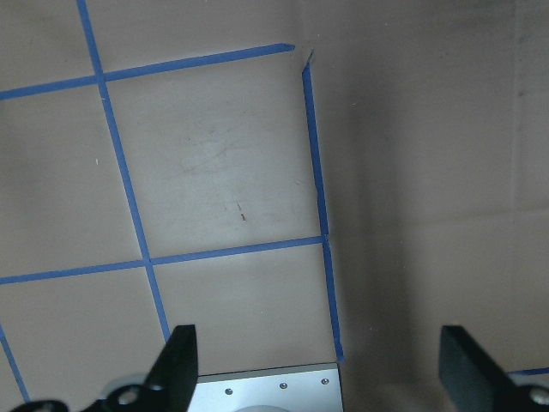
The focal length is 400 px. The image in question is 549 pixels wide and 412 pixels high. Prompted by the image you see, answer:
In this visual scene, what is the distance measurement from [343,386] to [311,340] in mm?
91

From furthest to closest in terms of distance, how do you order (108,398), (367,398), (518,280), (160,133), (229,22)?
1. (367,398)
2. (518,280)
3. (160,133)
4. (229,22)
5. (108,398)

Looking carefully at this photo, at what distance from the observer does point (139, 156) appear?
49.4 cm

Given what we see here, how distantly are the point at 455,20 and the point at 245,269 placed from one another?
38.9 cm

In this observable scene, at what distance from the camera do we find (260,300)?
1.797ft

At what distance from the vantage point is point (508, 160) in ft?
1.591

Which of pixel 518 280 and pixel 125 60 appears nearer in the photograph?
pixel 125 60

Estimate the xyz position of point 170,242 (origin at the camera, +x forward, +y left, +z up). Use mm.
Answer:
(526, 141, -46)

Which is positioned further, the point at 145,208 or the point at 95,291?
the point at 95,291

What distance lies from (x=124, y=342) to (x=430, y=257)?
1.448 feet

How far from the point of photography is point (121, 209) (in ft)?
1.687

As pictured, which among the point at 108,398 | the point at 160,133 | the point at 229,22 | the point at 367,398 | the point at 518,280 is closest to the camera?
the point at 108,398

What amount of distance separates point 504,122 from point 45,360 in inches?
27.57

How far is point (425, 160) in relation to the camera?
1.600 feet

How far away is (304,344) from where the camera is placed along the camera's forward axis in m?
0.565

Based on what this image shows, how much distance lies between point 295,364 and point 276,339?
0.161ft

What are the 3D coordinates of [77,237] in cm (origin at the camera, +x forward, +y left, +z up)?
(52.7, 26.4, -3.9)

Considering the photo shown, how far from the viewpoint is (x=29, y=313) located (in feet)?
1.839

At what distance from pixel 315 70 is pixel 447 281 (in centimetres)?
32.5

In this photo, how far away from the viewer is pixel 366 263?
52.9cm

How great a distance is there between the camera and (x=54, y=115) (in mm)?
482

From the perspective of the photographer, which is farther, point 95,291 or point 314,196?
point 95,291

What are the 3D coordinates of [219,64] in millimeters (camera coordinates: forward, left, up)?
(462, 67, 166)
